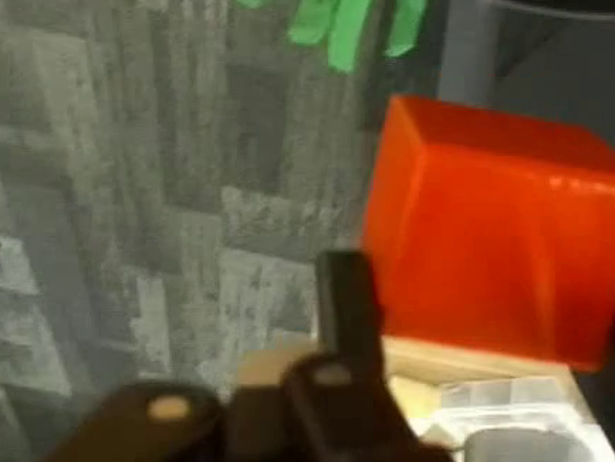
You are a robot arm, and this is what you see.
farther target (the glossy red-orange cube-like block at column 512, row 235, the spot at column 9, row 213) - the spot at column 9, row 213
